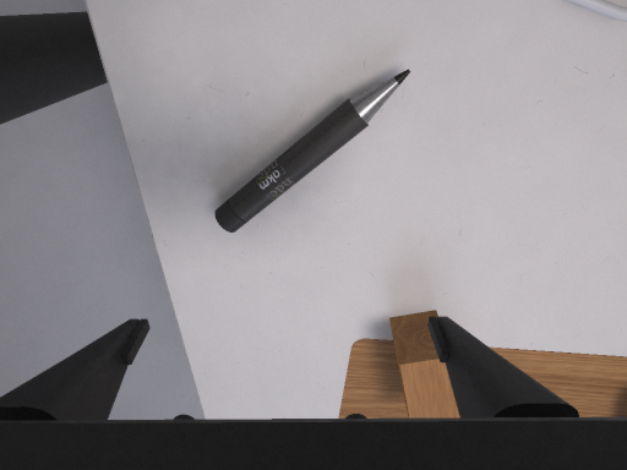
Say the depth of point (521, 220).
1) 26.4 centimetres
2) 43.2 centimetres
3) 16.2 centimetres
1
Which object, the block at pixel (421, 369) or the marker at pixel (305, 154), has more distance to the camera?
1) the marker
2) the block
2
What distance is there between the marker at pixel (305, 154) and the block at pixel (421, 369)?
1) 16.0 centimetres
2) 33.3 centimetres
1
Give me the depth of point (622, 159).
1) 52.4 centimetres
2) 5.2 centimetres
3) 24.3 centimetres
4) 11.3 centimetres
3
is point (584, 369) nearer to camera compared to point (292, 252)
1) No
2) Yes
1
